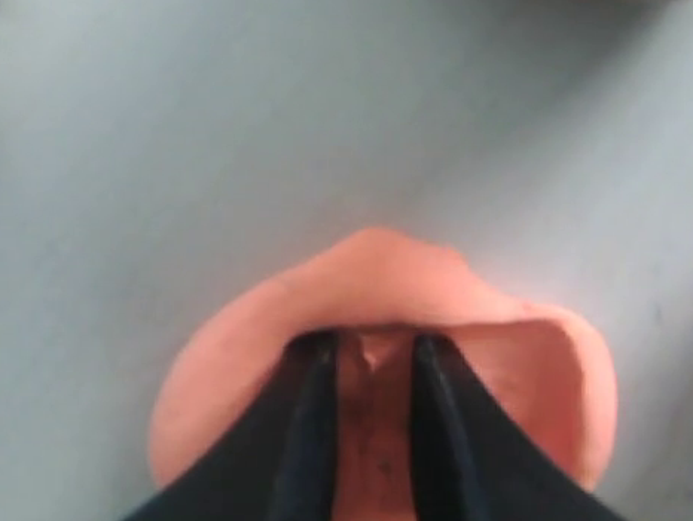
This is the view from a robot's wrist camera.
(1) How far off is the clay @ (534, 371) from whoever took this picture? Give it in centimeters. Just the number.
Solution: 11.7
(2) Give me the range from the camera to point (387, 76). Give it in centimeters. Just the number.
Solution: 12.5
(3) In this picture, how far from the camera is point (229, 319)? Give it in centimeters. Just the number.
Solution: 11.0
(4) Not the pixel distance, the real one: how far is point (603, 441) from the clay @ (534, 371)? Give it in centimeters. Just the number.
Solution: 1.4
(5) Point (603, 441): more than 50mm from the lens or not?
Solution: Yep.
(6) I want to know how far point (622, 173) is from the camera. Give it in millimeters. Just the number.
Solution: 127
